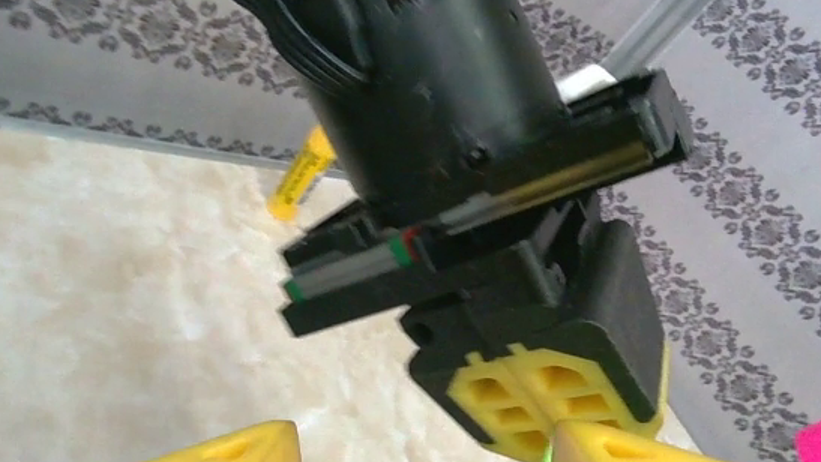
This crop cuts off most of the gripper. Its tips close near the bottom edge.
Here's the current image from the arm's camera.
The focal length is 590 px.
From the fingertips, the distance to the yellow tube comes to 40 centimeters.
